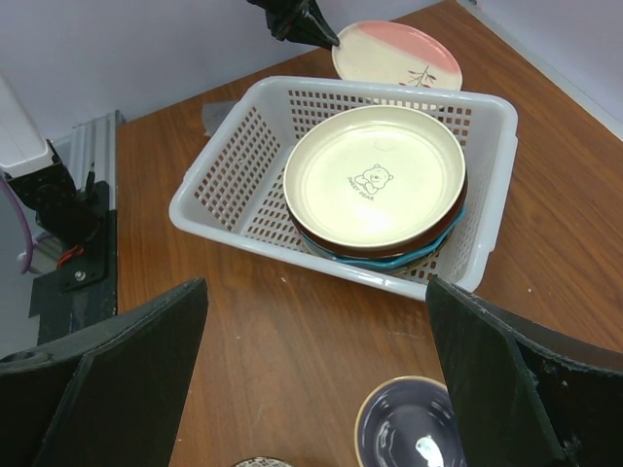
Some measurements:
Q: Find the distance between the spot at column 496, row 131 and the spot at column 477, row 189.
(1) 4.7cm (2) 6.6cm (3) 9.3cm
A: 2
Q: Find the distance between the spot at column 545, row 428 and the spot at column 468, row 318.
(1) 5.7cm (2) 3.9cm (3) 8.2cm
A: 2
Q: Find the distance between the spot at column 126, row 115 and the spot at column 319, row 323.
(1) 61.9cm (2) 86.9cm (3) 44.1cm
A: 1
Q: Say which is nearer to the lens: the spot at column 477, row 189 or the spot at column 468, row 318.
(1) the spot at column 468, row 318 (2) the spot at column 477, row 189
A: 1
